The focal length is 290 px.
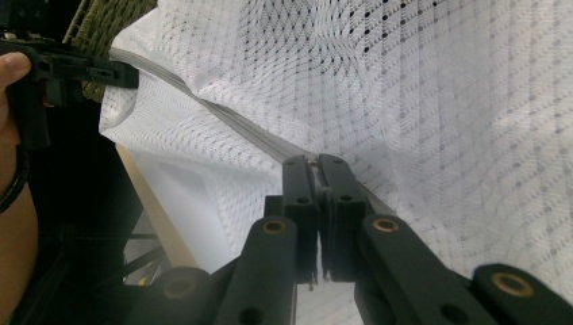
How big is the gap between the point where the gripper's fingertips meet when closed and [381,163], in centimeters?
4.2

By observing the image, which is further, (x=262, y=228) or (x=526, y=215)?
(x=526, y=215)

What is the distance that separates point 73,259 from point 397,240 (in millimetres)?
512

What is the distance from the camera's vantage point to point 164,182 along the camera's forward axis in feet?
1.137

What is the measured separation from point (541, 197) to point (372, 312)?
69 mm

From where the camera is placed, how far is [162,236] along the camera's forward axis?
0.316 m

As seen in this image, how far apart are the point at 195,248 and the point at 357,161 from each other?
187 mm

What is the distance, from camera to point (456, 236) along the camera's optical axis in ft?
0.357

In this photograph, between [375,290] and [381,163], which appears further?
[381,163]

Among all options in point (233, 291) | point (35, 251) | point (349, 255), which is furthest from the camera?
point (35, 251)

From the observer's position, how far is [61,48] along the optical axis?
28.8 cm

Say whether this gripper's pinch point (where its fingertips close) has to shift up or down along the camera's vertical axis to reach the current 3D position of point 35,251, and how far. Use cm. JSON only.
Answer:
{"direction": "down", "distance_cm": 11.1}

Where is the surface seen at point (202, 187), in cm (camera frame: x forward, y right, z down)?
(28.3, -8.1, 2.5)

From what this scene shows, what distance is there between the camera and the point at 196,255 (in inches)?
10.25

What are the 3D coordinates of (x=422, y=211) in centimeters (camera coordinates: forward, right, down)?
(12.1, 5.6, 2.1)

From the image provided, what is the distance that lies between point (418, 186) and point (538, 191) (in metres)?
0.039

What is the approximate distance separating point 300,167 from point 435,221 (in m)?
0.060

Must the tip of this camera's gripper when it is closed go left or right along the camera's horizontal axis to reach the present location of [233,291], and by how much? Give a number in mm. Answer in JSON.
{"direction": "left", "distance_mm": 18}

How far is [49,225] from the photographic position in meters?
0.440

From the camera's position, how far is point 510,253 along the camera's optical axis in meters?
0.096

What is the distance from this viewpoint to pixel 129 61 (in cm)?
26.5

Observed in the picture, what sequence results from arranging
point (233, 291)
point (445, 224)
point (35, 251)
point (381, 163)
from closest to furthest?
point (233, 291)
point (445, 224)
point (381, 163)
point (35, 251)

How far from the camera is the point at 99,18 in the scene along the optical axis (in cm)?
32.9

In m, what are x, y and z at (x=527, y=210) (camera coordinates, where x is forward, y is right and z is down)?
(0.093, 0.077, 0.015)

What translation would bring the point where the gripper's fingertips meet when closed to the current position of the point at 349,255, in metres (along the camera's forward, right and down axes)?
(-0.035, 0.008, 0.018)

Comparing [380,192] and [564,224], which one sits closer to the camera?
[564,224]

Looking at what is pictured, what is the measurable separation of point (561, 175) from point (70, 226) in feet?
1.800
